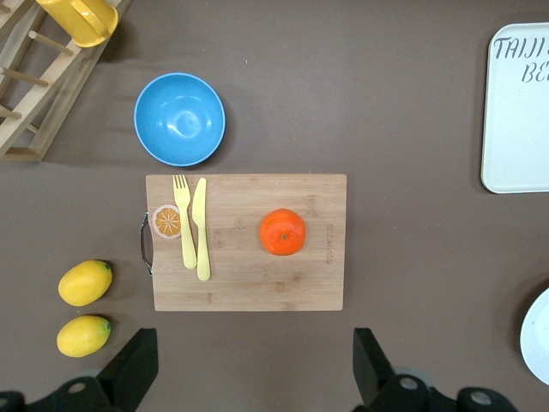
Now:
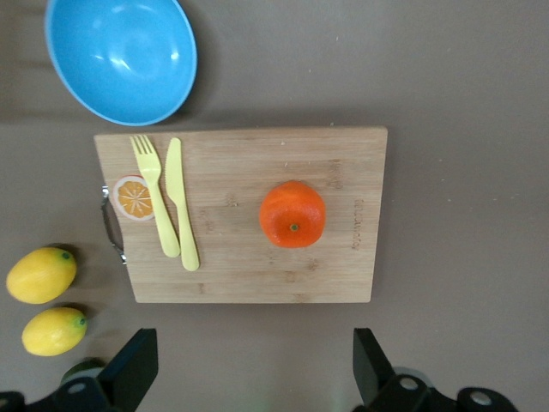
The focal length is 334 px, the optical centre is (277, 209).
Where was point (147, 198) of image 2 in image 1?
[177, 221]
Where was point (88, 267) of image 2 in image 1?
[119, 281]
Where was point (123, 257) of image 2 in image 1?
[150, 269]
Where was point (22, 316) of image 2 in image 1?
[54, 325]
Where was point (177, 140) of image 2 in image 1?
[204, 179]
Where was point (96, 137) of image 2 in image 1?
[147, 177]
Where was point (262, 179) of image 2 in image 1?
[261, 209]
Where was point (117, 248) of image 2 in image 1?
[146, 263]
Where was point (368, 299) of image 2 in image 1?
[340, 308]
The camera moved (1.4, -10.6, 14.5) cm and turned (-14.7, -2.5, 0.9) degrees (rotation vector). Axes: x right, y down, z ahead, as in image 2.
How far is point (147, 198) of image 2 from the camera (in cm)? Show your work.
Same point in image 1: (177, 221)
Lens distortion: small
Corrected for the turn = (177, 221) rotated by (14.7, 2.5, -0.9) degrees = (190, 136)
Disparity in y = 136 - 198 = -62 px
Pixels from centre = 136 - 209 = -73 px
Depth = (focal length · move down - pixels from centre · move ahead) / disparity = (334 · (-10.6) - (-73) · 14.5) / (-62) = (-3540.4 - (-1058.5)) / (-62) = -2481.9 / (-62) = 40.0 cm
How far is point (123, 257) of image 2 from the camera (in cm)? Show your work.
Same point in image 1: (150, 269)
Lens distortion: small
Corrected for the turn = (150, 269) rotated by (14.7, 2.5, -0.9) degrees = (168, 184)
Disparity in y = 184 - 257 = -73 px
Pixels from centre = 184 - 209 = -25 px
Depth = (focal length · move down - pixels from centre · move ahead) / disparity = (334 · (-10.6) - (-25) · 14.5) / (-73) = (-3540.4 - (-362.5)) / (-73) = -3177.9 / (-73) = 43.5 cm
